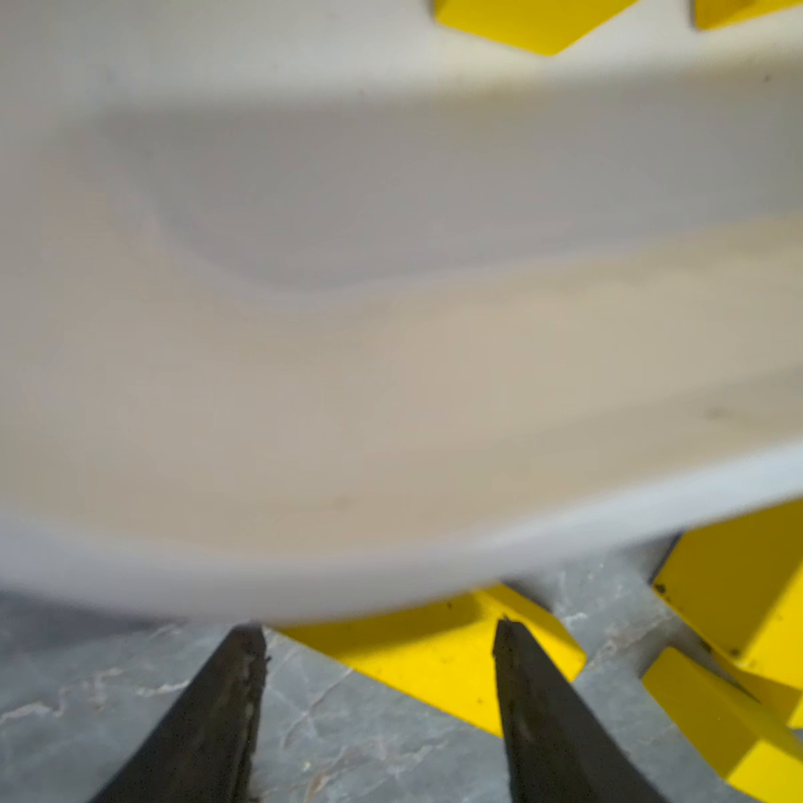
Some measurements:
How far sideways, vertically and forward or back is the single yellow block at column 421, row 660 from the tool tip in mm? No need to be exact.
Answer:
Right 13 mm, down 17 mm, forward 9 mm.
